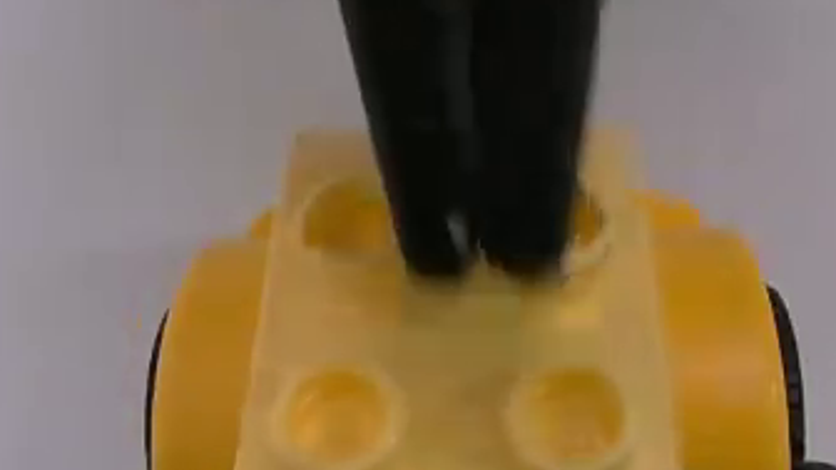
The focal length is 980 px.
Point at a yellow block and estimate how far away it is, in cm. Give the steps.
Location: (459, 443)
Endpoints: (252, 373), (668, 373)
Apparent size = 668 - 252 = 416 px
Physical size ~ 3.0 cm
Depth = focal length * physical size / apparent size = 980 * 3.0 / 416 = 7.1 cm
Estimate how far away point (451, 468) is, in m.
0.07
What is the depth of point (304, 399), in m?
0.07
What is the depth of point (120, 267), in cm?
13.0
